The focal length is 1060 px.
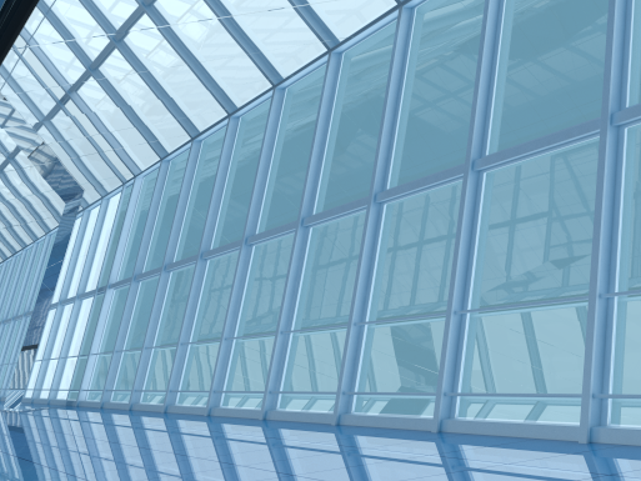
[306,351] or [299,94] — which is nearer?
[306,351]

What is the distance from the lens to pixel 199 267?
676 inches

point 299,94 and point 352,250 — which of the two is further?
point 299,94

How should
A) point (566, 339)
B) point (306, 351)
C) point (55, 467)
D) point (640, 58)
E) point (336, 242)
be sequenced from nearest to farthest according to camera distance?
1. point (55, 467)
2. point (306, 351)
3. point (336, 242)
4. point (566, 339)
5. point (640, 58)

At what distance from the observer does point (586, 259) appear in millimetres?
44413

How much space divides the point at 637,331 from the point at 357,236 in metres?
15.4

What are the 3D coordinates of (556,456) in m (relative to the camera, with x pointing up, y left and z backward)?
(-1.29, -1.47, -7.08)

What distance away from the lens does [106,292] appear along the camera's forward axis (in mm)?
22592

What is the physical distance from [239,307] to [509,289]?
89.4ft

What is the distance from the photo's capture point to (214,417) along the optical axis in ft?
46.9

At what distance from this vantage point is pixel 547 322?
42265 millimetres

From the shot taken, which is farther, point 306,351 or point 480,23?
point 480,23

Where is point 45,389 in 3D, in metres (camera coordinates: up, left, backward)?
(-2.81, 5.45, -22.43)

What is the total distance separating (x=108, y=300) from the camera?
74.1 feet

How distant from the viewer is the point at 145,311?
35.4m

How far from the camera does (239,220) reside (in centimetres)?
3477

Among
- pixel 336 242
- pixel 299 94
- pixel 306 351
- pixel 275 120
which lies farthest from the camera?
pixel 299 94

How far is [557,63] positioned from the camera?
46.3 metres

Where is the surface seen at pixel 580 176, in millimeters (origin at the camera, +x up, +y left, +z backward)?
(2689, -10961, -45206)

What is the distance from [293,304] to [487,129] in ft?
14.1

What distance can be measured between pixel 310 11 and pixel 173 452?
4.60m

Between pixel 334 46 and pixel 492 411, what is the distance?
27736 mm

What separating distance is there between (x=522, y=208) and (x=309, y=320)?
41.8 ft
